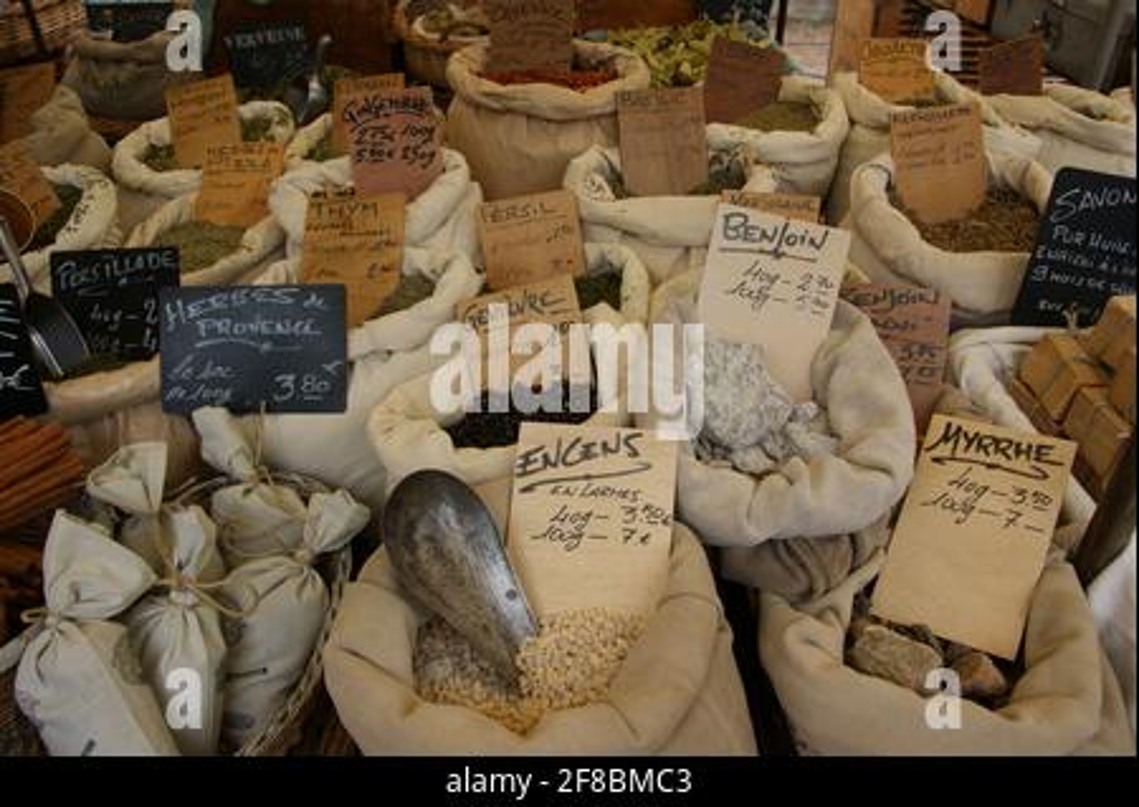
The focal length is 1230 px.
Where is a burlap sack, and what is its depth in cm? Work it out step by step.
Location: (628, 722)
Endpoints: (325, 676), (740, 686)
Size in pixels = sqrt((740 - 325)**2 + (686 - 676)**2) = 415 px
True size ~ 33.0 cm
Distance = focal length * true size / size in pixels = 1230 * 33.0 / 415 = 97.8 cm
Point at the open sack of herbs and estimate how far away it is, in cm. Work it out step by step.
Location: (659, 216)
Endpoints: (580, 213), (775, 188)
Size in pixels = sqrt((775 - 580)**2 + (213 - 188)**2) = 197 px
True size ~ 23.7 cm
Distance = focal length * true size / size in pixels = 1230 * 23.7 / 197 = 148.0 cm
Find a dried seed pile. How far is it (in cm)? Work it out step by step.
Location: (540, 661)
Endpoints: (416, 684), (639, 636)
Size in pixels = sqrt((639 - 416)**2 + (684 - 636)**2) = 228 px
True size ~ 19.4 cm
Distance = focal length * true size / size in pixels = 1230 * 19.4 / 228 = 104.7 cm
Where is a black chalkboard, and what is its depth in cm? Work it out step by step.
Location: (254, 347)
Endpoints: (163, 347), (345, 347)
Size in pixels = 345 - 163 = 182 px
True size ~ 18.4 cm
Distance = focal length * true size / size in pixels = 1230 * 18.4 / 182 = 124.4 cm
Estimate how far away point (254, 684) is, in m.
1.119
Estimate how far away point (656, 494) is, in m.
1.099
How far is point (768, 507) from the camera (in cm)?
107.0
